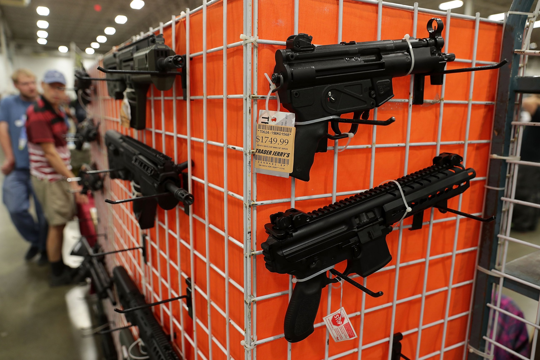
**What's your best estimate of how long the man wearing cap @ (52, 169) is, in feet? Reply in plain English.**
About 5.7 ft.

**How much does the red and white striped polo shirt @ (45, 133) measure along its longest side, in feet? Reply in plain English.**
2.2 ft end to end.

